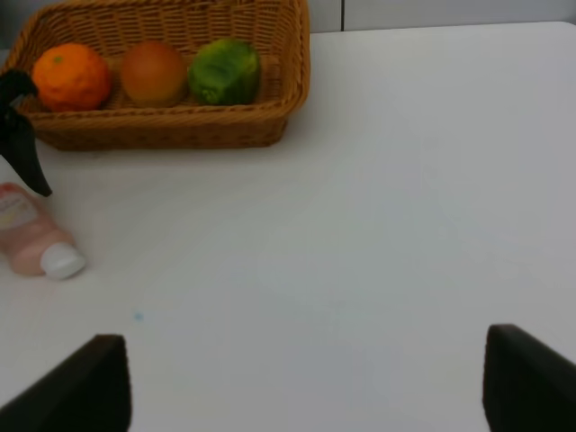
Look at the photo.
| estimated 3D distance, the green fruit located at [223, 71] to the spot at [447, 352] | 30 cm |
| closest between the spot at [261, 291] and the green fruit located at [223, 71] | the spot at [261, 291] |
| the spot at [519, 273] → the spot at [31, 178] length | 38 cm |
| the spot at [447, 352] camera range | 38 cm |
| the spot at [558, 58] depth | 57 cm |
| relative depth the spot at [31, 178] wrt the spot at [63, 409] | 34 cm |
